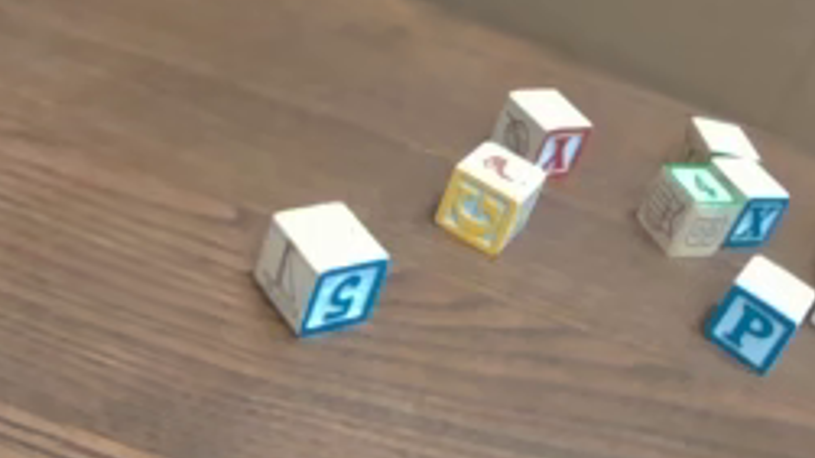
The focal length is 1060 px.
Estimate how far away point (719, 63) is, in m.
0.632
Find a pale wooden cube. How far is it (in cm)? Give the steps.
Pixel: (323, 267)
Edge pixels: (279, 216), (362, 320)
Span in pixels = √((362 - 279)² + (320 - 216)²) = 133 px
Real span ≈ 4.6 cm
Distance from the camera = focal length · real span / span in pixels = 1060 · 4.6 / 133 = 36.7 cm
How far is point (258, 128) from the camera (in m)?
0.449
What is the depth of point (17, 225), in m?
0.349
